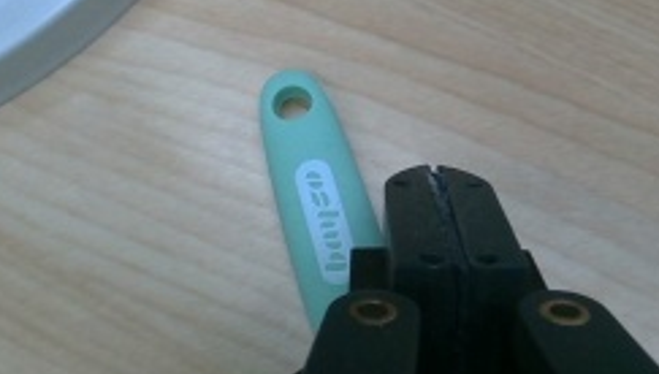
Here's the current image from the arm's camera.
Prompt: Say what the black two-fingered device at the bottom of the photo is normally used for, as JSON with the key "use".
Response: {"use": "gripping and picking up objects"}

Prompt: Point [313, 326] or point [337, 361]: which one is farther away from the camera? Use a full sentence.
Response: Measured from the camera, the farther of point [313, 326] and point [337, 361] is point [313, 326].

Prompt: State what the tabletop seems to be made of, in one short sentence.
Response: The tabletop seems to be made of light wood or a wood-look laminate.

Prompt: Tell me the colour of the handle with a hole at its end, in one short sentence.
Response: The handle is mint green.

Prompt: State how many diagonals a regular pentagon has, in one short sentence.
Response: A regular pentagon has five diagonals.

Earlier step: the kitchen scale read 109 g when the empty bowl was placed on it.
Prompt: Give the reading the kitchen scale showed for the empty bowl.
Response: 109 g

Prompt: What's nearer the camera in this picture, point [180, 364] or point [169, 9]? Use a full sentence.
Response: In the comparison between point [180, 364] and point [169, 9], the closer to the camera is point [180, 364].

